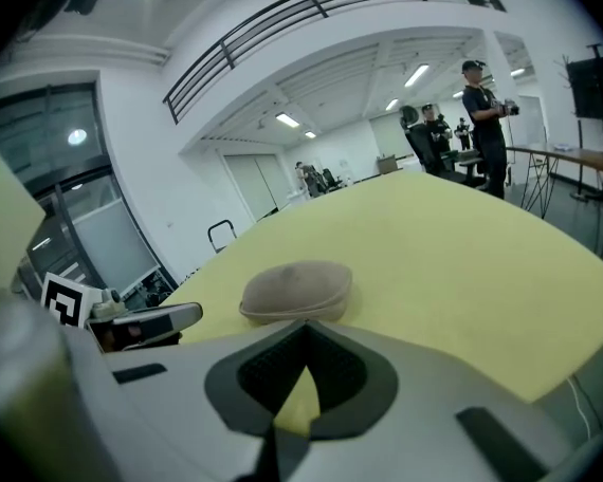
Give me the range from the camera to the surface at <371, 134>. Around 490 cm
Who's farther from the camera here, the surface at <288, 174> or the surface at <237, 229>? The surface at <288, 174>
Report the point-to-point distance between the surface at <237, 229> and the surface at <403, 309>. Around 377 cm
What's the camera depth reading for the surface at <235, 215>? Around 357 cm
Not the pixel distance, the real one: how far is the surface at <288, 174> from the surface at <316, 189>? Around 200 cm
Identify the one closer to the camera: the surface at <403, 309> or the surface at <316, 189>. The surface at <403, 309>
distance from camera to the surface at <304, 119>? Around 400 cm
